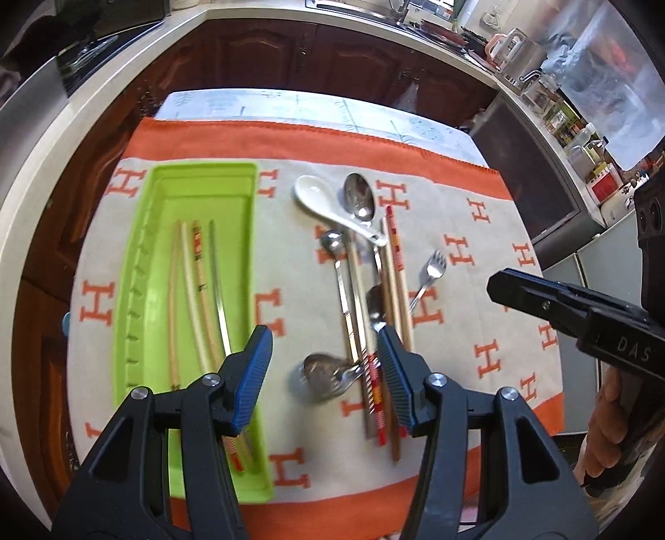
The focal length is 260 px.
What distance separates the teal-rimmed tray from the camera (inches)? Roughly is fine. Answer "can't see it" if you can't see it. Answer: can't see it
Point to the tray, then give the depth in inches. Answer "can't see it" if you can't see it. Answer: x=195, y=182, 9 in
